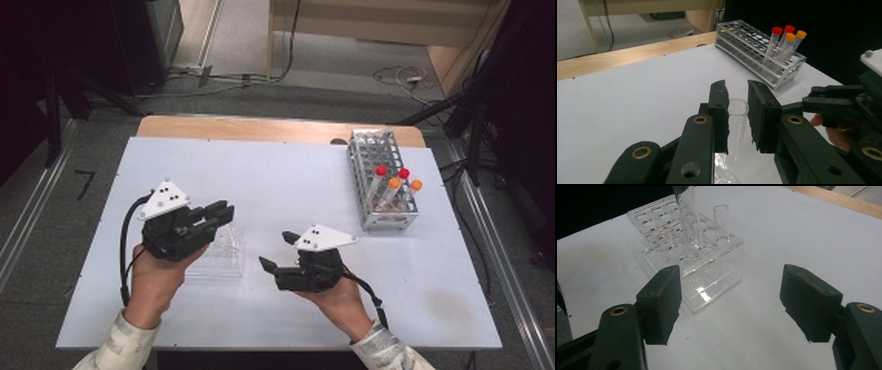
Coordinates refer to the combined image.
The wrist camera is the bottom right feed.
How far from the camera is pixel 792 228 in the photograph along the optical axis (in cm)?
30.5

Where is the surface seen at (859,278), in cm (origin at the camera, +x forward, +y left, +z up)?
(22.5, -19.2, -0.1)

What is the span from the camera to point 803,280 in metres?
0.082

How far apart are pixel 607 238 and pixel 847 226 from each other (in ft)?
1.474

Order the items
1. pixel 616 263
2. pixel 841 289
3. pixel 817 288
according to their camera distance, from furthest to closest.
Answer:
pixel 616 263 → pixel 841 289 → pixel 817 288

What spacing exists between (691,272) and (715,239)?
52 mm

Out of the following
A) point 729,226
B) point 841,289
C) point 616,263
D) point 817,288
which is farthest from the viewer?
point 729,226

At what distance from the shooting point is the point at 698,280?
0.201m

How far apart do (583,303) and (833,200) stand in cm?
53.9

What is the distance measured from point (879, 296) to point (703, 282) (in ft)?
0.718

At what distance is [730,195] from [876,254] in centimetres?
30.6

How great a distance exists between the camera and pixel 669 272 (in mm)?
91

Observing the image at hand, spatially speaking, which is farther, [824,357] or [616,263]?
[616,263]

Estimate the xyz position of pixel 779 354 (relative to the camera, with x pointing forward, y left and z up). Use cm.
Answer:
(17.1, -6.2, -8.0)

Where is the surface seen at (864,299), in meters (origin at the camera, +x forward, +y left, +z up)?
(0.205, -0.180, -0.026)

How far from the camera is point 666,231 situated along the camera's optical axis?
20.8 centimetres

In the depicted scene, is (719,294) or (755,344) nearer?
(755,344)

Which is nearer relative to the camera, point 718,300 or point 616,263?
point 718,300

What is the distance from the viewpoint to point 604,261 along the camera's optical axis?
28.1 cm

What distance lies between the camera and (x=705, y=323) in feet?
0.652

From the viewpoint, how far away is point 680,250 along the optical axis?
0.181 metres

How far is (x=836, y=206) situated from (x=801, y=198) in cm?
7.2

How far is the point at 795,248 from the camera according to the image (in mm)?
270
